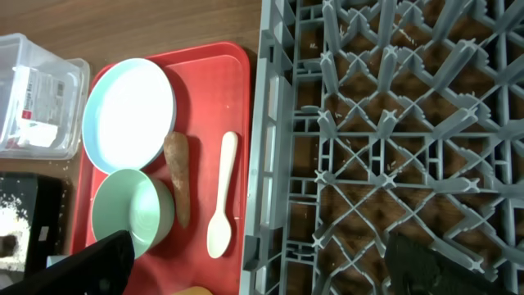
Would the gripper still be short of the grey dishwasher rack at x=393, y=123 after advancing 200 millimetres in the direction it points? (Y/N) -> N
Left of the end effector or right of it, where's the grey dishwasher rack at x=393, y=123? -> right
